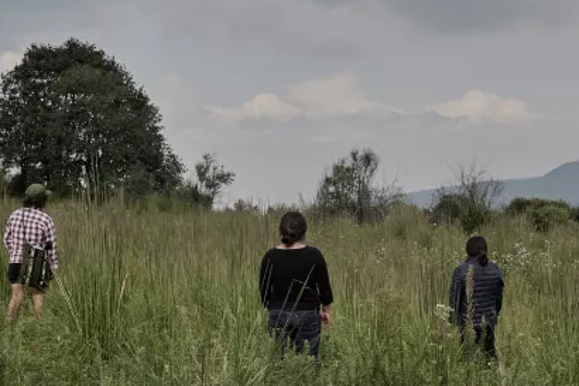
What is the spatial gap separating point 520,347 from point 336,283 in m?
2.56

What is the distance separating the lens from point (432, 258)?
11267mm

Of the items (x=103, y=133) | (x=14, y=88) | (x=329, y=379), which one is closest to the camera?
(x=329, y=379)

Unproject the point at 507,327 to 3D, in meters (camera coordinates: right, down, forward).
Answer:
(2.04, 1.26, 7.28)

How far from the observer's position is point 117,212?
333 inches

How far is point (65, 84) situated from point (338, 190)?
64.7 ft

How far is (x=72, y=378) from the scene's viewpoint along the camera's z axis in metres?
6.31

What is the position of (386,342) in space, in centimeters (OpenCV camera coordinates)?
(76, 117, 616)

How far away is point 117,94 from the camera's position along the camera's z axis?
3776 cm

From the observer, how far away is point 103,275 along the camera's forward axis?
24.2ft

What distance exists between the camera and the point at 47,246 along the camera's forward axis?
8785mm

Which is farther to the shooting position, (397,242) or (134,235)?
(397,242)

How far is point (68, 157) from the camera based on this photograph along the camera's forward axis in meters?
36.1

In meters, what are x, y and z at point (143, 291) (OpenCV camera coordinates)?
(-1.36, 0.92, 7.61)

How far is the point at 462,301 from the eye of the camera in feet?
24.5

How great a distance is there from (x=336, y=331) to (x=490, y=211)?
41.6 ft

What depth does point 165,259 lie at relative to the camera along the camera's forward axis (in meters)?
8.72

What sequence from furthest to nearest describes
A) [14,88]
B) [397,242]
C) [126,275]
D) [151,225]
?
[14,88] > [397,242] > [151,225] > [126,275]

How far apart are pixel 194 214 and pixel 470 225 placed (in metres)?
6.84

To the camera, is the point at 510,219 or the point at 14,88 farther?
the point at 14,88

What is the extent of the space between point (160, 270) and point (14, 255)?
1.71m

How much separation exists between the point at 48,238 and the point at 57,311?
144 cm

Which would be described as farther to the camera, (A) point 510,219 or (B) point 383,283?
(A) point 510,219
